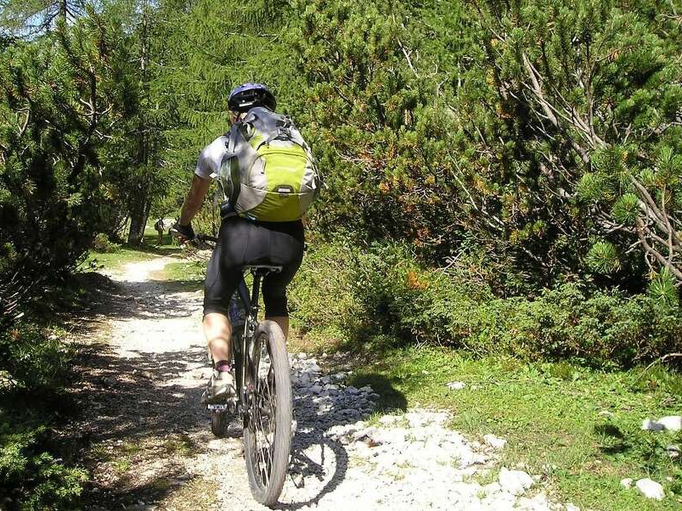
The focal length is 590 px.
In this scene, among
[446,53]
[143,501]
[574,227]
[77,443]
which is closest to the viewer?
[143,501]

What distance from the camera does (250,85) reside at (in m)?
3.79

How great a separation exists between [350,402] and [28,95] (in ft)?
11.4

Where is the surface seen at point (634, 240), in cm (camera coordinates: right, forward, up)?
(274, 549, 14)

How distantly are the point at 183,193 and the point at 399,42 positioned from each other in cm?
2489

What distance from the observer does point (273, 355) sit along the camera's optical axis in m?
3.32

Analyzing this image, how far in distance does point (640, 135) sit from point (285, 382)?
328cm

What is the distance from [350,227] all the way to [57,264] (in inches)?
209

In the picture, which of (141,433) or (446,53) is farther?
(446,53)

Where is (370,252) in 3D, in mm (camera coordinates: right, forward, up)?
(435, 8653, 44)

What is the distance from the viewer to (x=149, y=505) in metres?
3.45

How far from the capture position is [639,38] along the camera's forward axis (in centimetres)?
432

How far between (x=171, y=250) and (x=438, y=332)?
2491cm

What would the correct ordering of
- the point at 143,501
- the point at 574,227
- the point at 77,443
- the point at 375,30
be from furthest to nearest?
the point at 375,30 → the point at 574,227 → the point at 77,443 → the point at 143,501

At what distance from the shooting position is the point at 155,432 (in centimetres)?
463

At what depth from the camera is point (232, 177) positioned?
3.36 metres

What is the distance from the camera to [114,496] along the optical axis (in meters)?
3.54

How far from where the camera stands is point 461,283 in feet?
23.9

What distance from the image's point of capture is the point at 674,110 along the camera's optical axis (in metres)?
3.70

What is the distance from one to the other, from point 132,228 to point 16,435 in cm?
2871

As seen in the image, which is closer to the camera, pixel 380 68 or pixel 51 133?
pixel 51 133

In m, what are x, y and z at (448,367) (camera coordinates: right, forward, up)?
(1.11, 6.10, -1.16)
